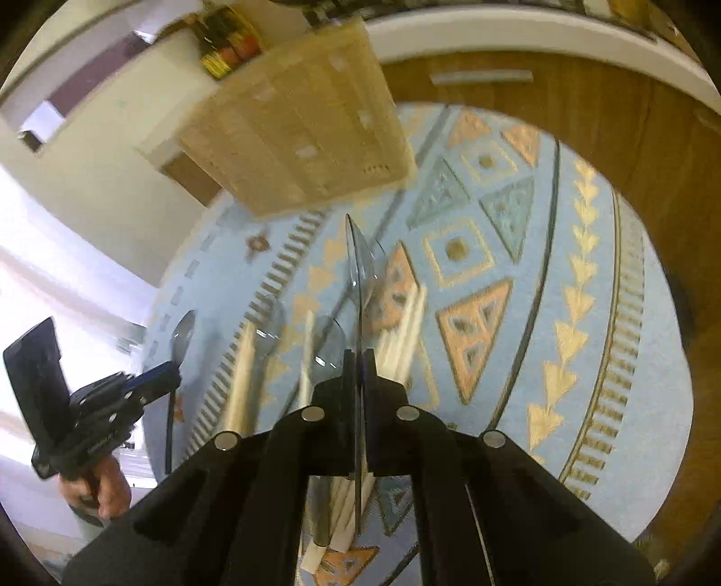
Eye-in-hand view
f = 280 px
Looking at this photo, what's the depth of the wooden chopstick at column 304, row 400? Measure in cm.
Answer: 18.8
